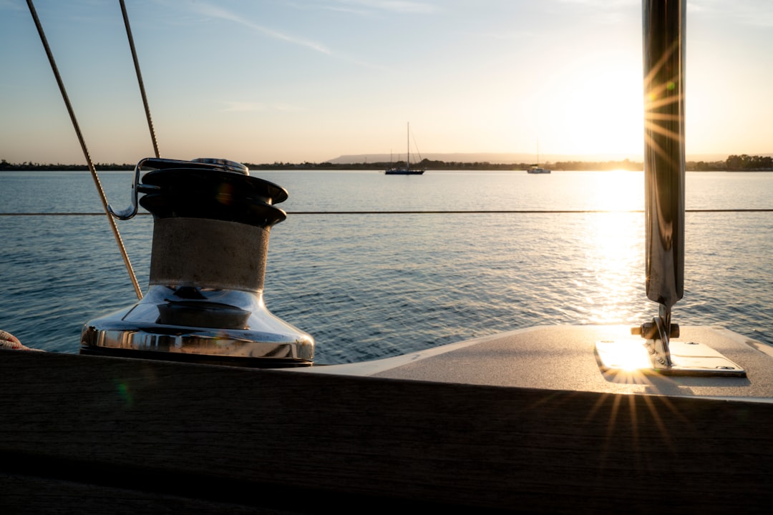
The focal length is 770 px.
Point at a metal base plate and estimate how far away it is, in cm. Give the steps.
Position in the image: (679, 358)
Edges: (596, 352), (744, 370)
Apparent size = sqrt((744 - 596)^2 + (370 - 352)^2) = 149 px
True size: about 11.0 cm
Depth = focal length * true size / apparent size = 770 * 11.0 / 149 = 56.8 cm
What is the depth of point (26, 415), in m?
0.326
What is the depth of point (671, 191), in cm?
47.4
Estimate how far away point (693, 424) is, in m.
0.306
